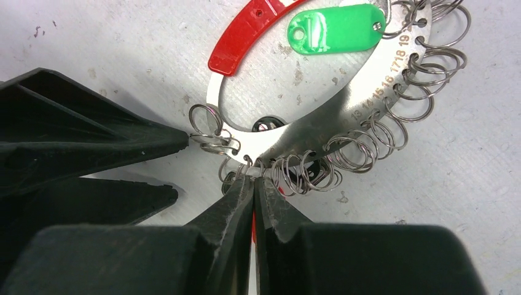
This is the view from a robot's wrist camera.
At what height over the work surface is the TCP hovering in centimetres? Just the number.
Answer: 2.2
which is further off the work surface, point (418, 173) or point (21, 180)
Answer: point (21, 180)
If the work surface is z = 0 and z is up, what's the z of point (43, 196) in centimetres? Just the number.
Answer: 5.2
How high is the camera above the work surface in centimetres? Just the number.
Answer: 15.8
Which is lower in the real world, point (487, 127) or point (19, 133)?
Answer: point (487, 127)
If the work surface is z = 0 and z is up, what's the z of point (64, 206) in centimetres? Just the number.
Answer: 5.1
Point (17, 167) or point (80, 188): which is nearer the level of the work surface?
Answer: point (80, 188)
